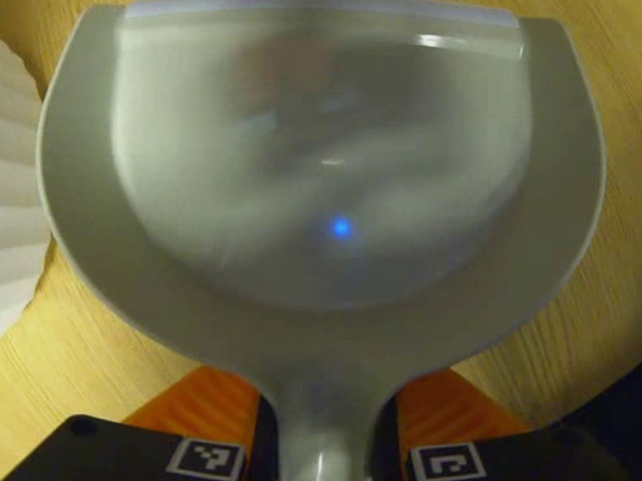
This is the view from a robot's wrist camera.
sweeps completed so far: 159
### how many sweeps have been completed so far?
159 sweeps

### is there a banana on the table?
no, there isn't

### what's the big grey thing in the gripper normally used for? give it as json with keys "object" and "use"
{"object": "dustpan", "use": "collecting swept-up dust and crumbs"}

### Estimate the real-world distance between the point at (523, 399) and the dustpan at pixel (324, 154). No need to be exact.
approx. 21 centimeters

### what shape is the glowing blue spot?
small and round

